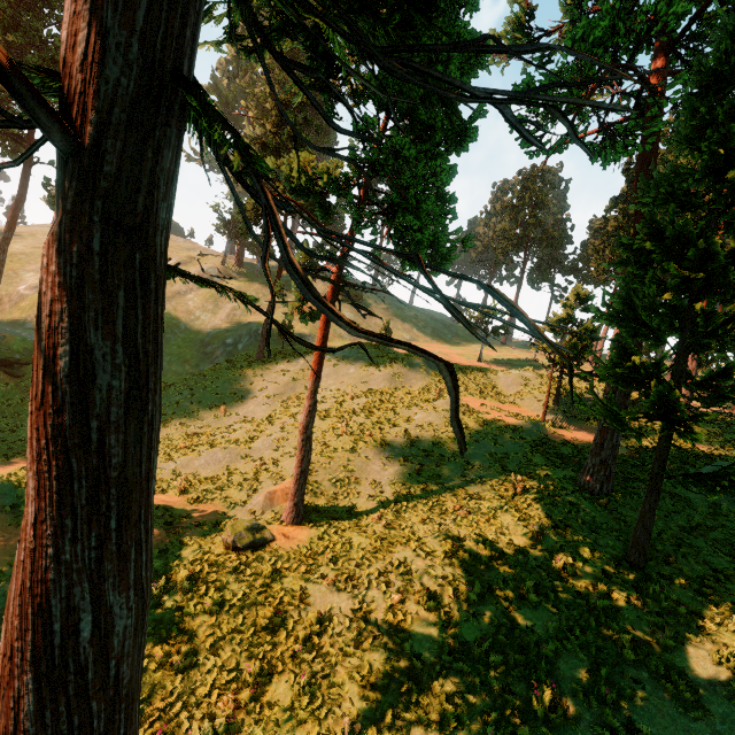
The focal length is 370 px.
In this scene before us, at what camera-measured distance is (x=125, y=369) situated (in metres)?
4.47

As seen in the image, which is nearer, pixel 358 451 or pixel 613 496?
pixel 613 496

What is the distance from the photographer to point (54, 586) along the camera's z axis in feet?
14.6

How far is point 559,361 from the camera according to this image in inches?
1020

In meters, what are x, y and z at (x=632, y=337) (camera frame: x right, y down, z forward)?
(8.26, -0.95, 11.46)

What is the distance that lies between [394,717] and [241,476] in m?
13.0

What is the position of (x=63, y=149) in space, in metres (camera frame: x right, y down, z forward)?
(-3.32, -2.38, 4.02)

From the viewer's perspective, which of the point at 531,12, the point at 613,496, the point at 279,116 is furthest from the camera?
the point at 279,116

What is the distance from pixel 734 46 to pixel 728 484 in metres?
12.4

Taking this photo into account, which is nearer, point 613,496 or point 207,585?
point 207,585

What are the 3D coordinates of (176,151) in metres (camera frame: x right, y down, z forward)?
(-2.41, -2.73, 4.64)

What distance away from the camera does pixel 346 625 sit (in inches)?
417

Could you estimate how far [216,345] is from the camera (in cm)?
3925

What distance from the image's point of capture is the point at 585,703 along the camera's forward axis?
7.96 m

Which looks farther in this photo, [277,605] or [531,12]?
[531,12]

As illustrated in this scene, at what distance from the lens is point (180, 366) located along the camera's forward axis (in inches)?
1448

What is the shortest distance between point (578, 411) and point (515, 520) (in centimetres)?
1791

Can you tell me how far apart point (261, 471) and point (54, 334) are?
16023 mm

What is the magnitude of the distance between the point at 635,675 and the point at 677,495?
926cm

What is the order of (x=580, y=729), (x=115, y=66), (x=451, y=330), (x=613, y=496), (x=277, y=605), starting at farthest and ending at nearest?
1. (x=451, y=330)
2. (x=613, y=496)
3. (x=277, y=605)
4. (x=580, y=729)
5. (x=115, y=66)

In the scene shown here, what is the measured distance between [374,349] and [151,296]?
30610mm

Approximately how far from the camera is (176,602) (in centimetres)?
1110

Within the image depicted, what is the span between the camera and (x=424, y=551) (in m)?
12.8
